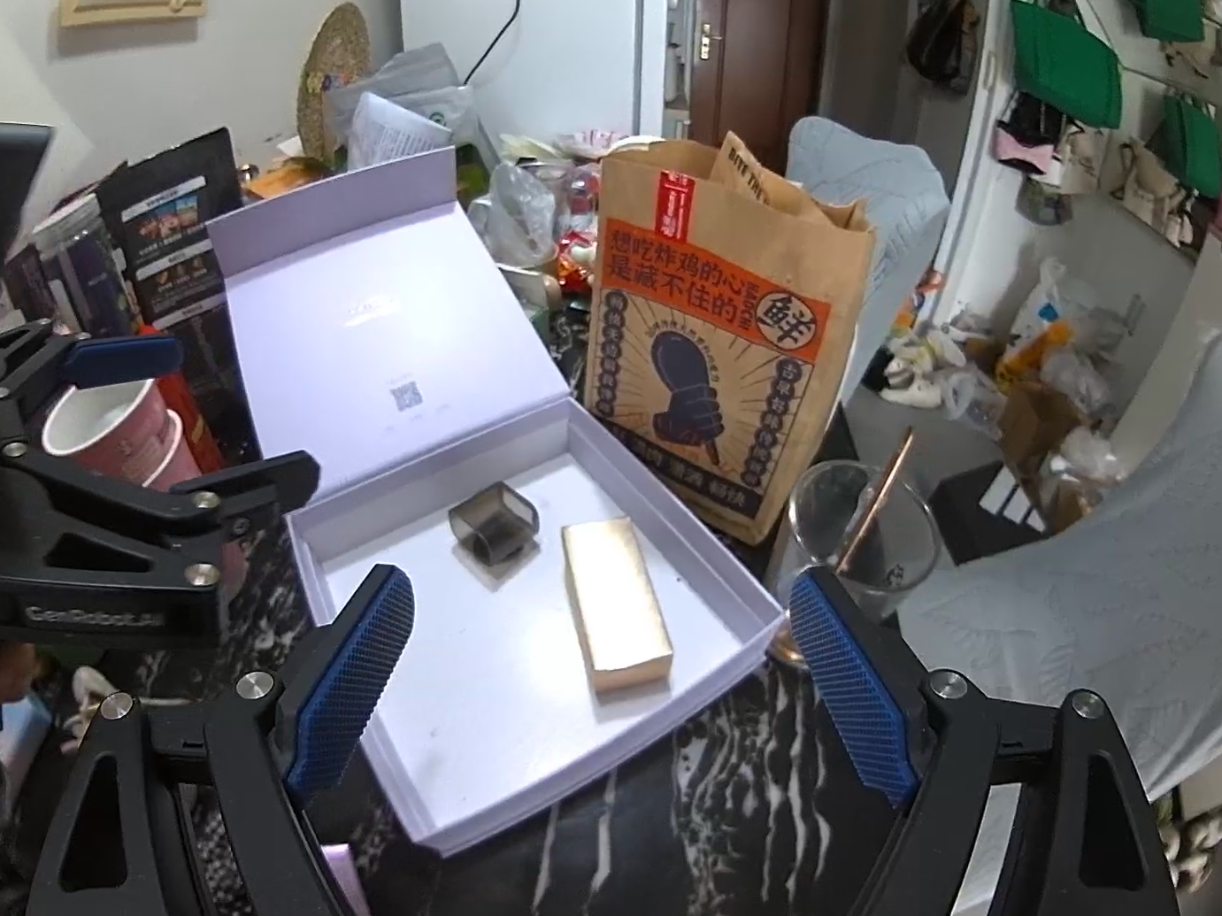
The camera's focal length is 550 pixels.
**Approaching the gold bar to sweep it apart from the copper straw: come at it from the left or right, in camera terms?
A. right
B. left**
A

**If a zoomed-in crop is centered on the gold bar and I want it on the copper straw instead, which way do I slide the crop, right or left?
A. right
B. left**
A

